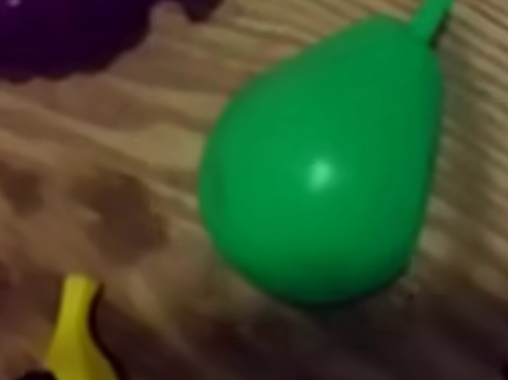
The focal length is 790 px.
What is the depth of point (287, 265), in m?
0.207
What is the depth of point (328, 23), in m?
0.260
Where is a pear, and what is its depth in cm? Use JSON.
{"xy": [324, 141], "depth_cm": 19.8}
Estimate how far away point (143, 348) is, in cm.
26.7
